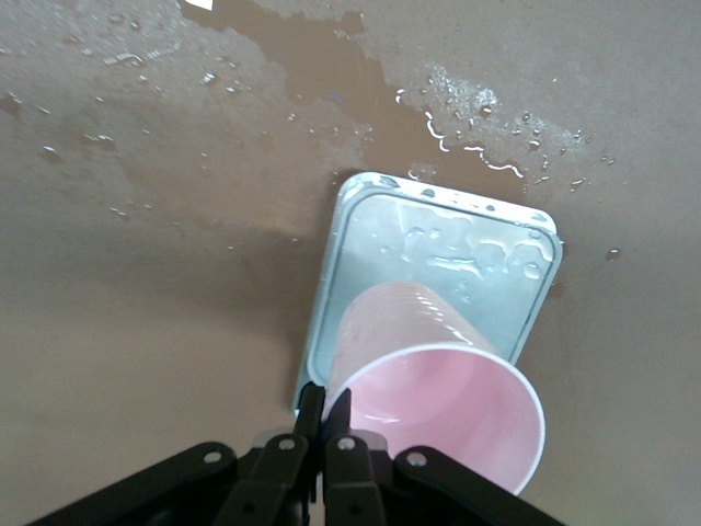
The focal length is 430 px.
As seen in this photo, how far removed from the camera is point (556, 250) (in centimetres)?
26.5

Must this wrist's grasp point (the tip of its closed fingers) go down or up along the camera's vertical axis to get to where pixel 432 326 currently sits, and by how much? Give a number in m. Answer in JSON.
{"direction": "up", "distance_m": 0.042}

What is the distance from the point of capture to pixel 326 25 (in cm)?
24.7

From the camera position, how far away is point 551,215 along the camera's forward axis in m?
0.30

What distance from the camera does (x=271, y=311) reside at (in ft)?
1.03

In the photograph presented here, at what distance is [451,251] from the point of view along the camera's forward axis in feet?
0.85

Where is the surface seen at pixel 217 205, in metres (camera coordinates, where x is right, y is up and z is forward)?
(-0.091, 0.042, 0.283)

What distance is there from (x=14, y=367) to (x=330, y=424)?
31.6cm

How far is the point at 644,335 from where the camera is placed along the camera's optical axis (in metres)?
0.34

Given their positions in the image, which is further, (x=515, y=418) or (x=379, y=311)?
(x=379, y=311)

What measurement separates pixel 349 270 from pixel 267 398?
146mm

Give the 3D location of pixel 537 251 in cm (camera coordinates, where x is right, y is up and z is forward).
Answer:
(11.4, 1.0, 26.3)

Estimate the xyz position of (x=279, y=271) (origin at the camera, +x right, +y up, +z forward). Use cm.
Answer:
(-5.3, -0.3, 30.2)

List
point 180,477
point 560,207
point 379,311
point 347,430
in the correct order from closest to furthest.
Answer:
point 180,477
point 347,430
point 379,311
point 560,207

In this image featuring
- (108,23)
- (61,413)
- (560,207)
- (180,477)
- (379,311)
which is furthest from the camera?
(61,413)

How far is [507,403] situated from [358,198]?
139 mm

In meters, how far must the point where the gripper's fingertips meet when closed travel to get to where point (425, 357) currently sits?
0.07

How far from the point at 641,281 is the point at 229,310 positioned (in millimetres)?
310

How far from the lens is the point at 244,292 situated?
0.31 metres

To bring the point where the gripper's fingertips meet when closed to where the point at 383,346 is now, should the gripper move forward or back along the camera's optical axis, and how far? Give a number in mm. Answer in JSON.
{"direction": "back", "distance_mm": 28}

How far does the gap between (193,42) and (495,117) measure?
190mm

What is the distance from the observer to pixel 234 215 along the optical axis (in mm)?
286

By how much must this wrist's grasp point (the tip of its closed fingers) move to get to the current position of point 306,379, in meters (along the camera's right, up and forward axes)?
(-0.024, -0.019, 0.144)

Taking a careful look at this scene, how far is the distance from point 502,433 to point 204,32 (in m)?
0.26

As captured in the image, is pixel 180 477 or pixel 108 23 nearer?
pixel 180 477

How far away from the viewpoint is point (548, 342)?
1.097ft
